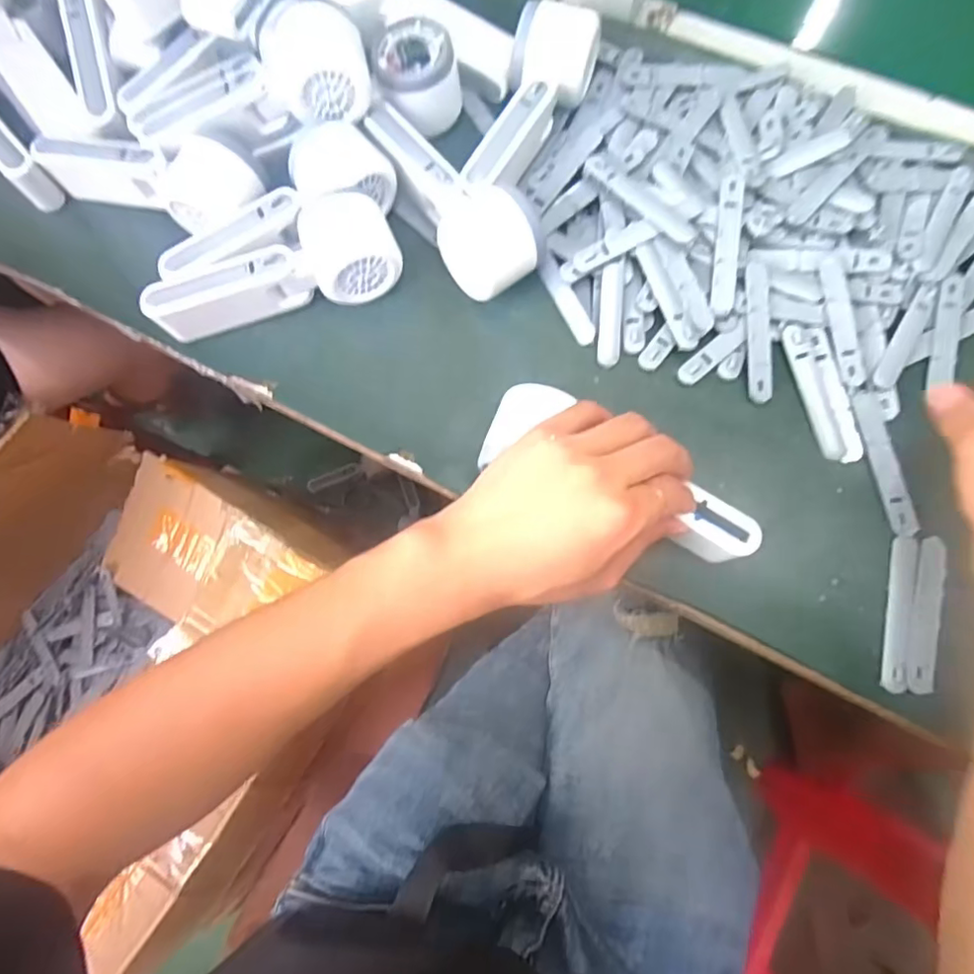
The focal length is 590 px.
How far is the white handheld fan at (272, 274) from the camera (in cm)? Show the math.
Opposite edges: (162, 330), (387, 221)
True size ≈ 17.0 cm
Apparent size = √((387 - 162)² + (330 - 221)²) = 250 px
Distance = focal length · true size / apparent size = 590 · 17.0 / 250 = 40.1 cm
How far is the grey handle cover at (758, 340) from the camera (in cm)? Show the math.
Opposite edges: (755, 259), (760, 404)
True size ≈ 9.8 cm
Apparent size = √((760 - 755)² + (404 - 259)²) = 145 px
Distance = focal length · true size / apparent size = 590 · 9.8 / 145 = 39.9 cm
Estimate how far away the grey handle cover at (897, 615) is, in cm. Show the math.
Opposite edges: (905, 537), (892, 694)
True size ≈ 9.6 cm
Apparent size = √((905 - 892)² + (694 - 537)²) = 158 px
Distance = focal length · true size / apparent size = 590 · 9.6 / 158 = 35.8 cm
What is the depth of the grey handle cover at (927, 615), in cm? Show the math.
Opposite edges: (934, 536), (917, 694)
True size ≈ 9.7 cm
Apparent size = √((934 - 917)² + (694 - 536)²) = 159 px
Distance = focal length · true size / apparent size = 590 · 9.7 / 159 = 36.0 cm
